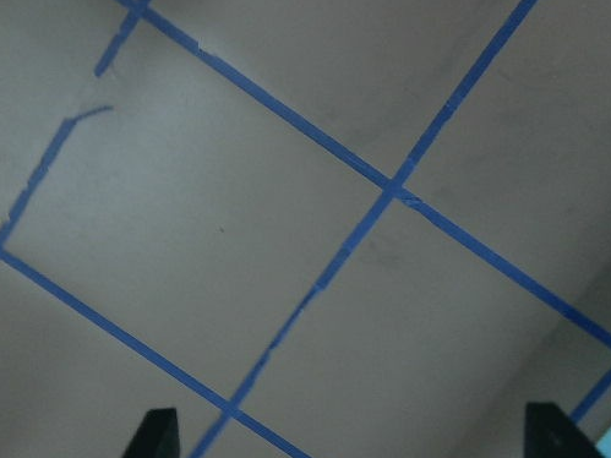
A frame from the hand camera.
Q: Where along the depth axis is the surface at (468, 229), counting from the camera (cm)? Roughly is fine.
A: about 46cm
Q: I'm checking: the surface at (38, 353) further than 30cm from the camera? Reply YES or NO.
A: YES
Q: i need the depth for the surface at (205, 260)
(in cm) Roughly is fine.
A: about 48cm
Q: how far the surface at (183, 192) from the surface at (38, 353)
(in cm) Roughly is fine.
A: about 20cm
